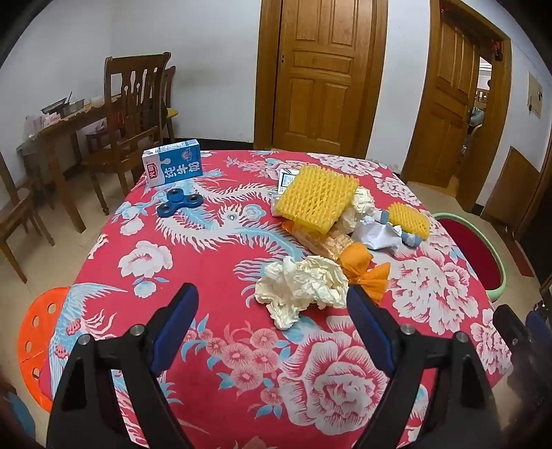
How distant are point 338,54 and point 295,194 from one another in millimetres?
1850

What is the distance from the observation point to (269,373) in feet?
0.456

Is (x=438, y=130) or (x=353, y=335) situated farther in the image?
(x=438, y=130)

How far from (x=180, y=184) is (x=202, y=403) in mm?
336

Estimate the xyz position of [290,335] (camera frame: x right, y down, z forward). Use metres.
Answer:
(0.015, 0.092, 0.166)

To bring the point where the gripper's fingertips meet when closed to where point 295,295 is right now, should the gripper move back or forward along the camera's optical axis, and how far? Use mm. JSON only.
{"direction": "forward", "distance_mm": 28}

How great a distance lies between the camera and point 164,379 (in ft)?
0.402

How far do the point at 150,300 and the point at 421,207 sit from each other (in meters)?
0.465

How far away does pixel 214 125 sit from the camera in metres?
1.783

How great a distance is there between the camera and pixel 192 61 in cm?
139.0

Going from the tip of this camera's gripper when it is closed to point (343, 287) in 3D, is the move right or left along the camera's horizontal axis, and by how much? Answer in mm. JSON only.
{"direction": "right", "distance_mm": 57}

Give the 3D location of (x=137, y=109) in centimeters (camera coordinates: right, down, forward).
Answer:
(-67.4, -59.1, 76.9)

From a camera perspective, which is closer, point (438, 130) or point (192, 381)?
point (192, 381)

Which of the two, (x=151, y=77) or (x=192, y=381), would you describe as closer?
(x=192, y=381)

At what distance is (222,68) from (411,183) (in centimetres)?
207.5

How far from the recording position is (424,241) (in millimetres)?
264

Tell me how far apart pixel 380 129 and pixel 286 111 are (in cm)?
88.0

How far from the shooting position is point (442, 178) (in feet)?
5.805

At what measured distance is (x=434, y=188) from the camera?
177.7 cm

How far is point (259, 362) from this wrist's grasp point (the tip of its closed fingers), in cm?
7.5

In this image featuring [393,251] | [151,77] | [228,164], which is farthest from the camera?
[151,77]

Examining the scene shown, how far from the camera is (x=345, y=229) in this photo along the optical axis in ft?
0.807

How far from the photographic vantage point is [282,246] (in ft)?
0.816

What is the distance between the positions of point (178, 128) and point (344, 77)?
1677 millimetres

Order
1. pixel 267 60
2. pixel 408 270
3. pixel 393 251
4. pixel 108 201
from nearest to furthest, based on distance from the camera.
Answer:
pixel 408 270 → pixel 393 251 → pixel 108 201 → pixel 267 60

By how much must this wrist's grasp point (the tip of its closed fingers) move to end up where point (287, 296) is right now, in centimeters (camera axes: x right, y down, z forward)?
(1.2, 2.1, 3.6)

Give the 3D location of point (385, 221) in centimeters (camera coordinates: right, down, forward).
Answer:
(16.0, -0.9, 27.3)
